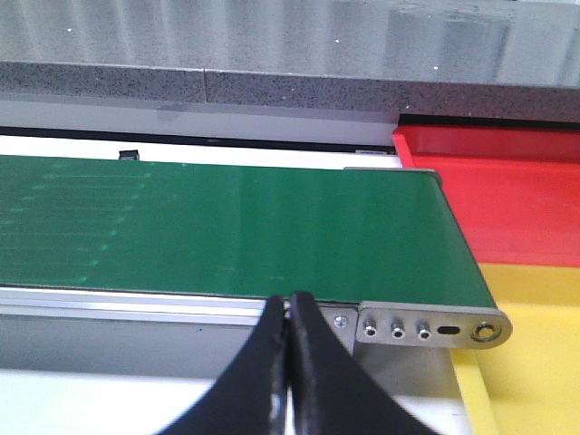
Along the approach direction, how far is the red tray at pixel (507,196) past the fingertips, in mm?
Approx. 344 mm.
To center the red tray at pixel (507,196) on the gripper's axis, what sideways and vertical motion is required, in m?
Right 0.223 m, down 0.082 m.
